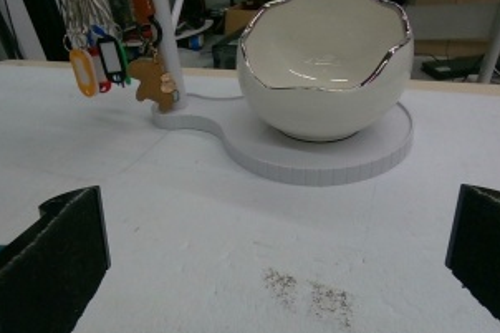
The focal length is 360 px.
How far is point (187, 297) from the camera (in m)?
0.20
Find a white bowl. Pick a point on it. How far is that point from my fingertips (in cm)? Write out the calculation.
Where the fingertips would meet: at (266, 206), depth ~ 11.2 cm
White bowl: at (326, 47), depth ~ 32.0 cm
Ahead = object depth - fingertip depth = 32.0 - 11.2 = 20.8 cm
Right of the fingertips ~ 7.0 cm
Down from the fingertips ~ -12.9 cm
Distance = sqrt(ahead**2 + right**2 + down**2) = sqrt(20.8**2 + 7.0**2 + (-12.9)**2) = 25.5 cm
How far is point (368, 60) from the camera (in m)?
0.30
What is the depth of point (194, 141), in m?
0.34
